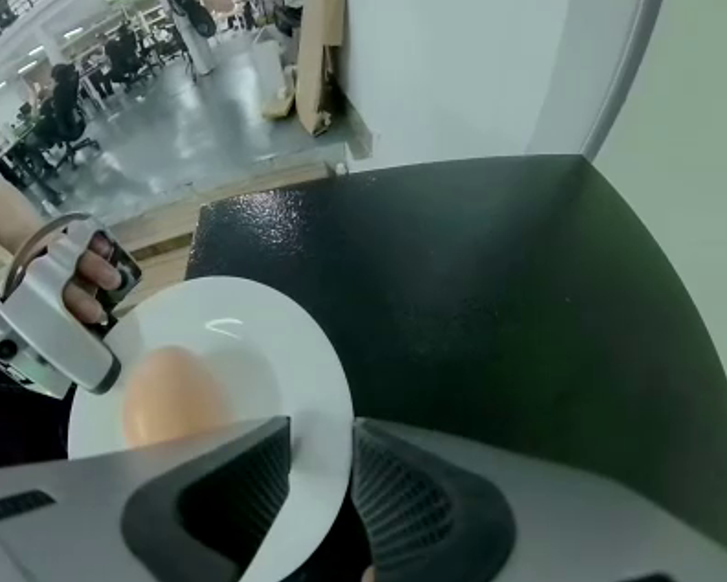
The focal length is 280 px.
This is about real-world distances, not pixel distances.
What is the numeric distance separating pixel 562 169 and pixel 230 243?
272mm

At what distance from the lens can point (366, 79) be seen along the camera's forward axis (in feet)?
3.873

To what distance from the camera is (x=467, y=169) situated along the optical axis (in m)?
0.201

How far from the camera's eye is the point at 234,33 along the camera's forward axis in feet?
12.320

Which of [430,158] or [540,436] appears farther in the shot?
[430,158]

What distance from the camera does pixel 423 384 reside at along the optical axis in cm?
12.7

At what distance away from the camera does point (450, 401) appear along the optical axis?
12.2cm

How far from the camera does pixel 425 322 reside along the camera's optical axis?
14.2 centimetres

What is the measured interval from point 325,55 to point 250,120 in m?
0.936

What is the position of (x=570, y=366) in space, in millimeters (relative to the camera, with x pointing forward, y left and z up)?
(126, -105, -38)

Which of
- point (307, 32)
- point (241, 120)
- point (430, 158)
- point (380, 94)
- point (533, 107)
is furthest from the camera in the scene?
point (241, 120)

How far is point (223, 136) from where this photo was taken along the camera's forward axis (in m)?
1.766

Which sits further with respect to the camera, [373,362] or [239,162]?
[239,162]

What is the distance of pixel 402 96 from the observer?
88.0cm

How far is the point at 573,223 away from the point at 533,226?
0.035 m

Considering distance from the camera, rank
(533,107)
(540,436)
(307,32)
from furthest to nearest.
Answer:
(307,32)
(533,107)
(540,436)

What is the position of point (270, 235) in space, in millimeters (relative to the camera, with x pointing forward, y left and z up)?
(176, 61, 37)

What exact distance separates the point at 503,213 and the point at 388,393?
0.139m

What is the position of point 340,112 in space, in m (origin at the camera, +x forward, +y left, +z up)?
(1.656, 0.125, 1.194)

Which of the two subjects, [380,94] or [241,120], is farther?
[241,120]

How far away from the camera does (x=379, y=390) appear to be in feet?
0.414

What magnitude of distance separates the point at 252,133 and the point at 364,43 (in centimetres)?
109.5

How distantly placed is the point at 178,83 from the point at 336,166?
3127 millimetres
